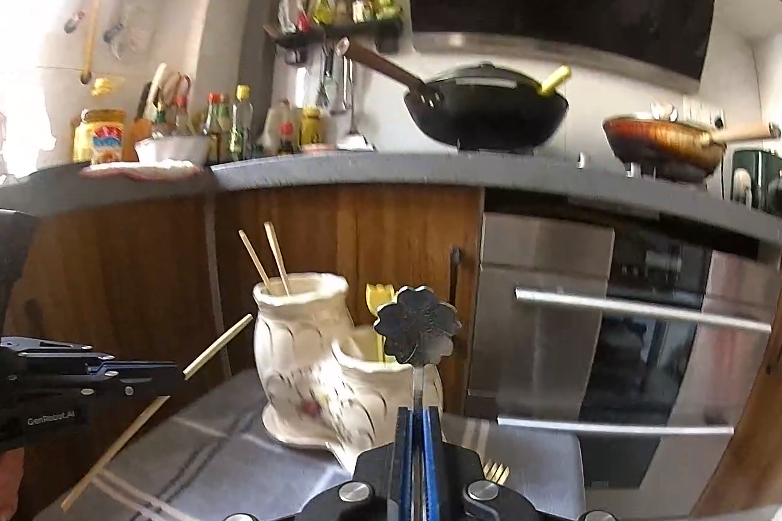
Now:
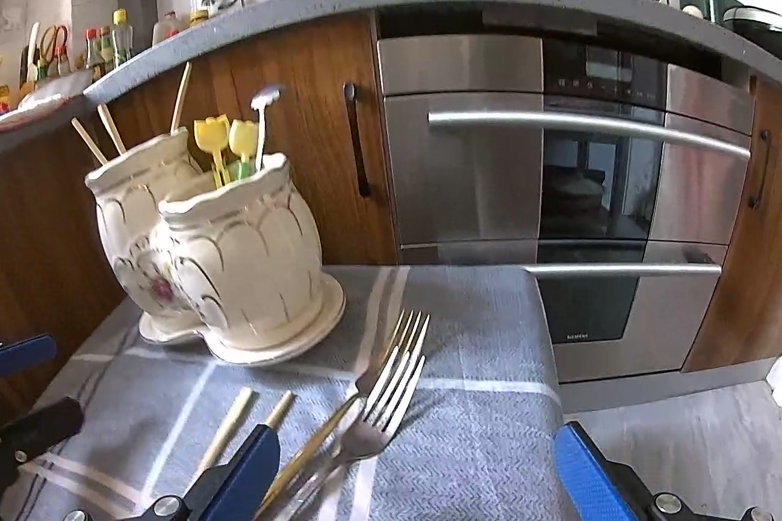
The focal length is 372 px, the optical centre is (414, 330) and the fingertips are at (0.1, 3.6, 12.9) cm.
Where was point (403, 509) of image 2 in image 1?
out of view
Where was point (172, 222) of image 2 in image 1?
[348, 371]
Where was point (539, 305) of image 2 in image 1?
[579, 463]
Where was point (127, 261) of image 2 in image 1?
[286, 379]
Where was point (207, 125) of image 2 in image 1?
[378, 292]
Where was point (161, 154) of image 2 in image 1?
[333, 304]
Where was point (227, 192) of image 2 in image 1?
[403, 370]
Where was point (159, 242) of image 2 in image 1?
[323, 376]
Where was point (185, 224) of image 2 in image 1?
[360, 377]
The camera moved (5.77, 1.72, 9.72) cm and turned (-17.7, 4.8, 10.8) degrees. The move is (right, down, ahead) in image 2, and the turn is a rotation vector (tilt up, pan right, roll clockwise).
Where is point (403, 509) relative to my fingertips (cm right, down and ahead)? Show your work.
In image 1: out of view, so can't triangulate
Depth by eye: about 14.9 cm
Right of the camera: about -0.5 cm
Down from the camera: about 7.8 cm
From the fingertips = (right, down, depth) - fingertips = (-0.5, 7.8, 14.9) - (0.1, 3.6, 12.9) = (-0.6, 4.2, 2.0) cm
Between the fingers? no
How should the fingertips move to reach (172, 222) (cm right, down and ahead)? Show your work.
In image 1: (348, 371)
Lens distortion: too large to triangulate
Depth by eye: about 15.9 cm
Right of the camera: about -12.7 cm
Down from the camera: about -5.6 cm
From the fingertips = (right, down, depth) - fingertips = (-12.7, -5.6, 15.9) - (0.1, 3.6, 12.9) = (-12.8, -9.2, 3.0) cm
Between the fingers? no
